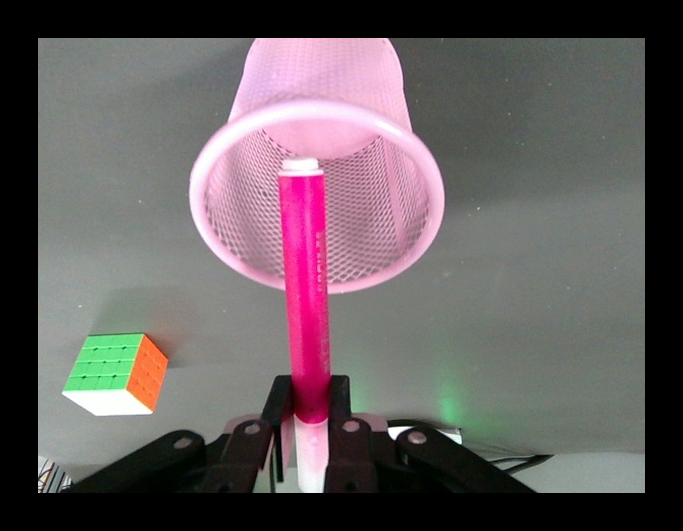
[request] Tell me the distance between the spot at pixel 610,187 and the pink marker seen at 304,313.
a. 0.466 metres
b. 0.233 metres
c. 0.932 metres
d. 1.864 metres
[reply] b. 0.233 metres
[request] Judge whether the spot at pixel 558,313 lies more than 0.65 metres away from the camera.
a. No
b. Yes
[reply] a. No
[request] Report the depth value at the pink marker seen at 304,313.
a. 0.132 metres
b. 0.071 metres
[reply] a. 0.132 metres
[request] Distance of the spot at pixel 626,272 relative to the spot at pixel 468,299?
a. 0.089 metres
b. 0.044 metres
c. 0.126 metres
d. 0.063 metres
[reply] c. 0.126 metres
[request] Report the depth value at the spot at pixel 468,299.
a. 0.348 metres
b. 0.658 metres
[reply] a. 0.348 metres
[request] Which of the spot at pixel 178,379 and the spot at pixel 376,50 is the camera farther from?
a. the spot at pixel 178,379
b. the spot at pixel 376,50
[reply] a. the spot at pixel 178,379
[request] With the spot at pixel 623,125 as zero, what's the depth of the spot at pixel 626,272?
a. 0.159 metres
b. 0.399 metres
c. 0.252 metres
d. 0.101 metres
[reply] d. 0.101 metres
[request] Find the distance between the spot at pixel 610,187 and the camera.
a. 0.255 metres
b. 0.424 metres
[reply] a. 0.255 metres
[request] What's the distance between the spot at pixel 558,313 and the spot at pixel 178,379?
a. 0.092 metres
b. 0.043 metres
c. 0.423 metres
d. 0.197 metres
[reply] c. 0.423 metres
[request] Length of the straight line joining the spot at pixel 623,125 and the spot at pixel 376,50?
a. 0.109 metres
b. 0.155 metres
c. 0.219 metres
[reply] b. 0.155 metres
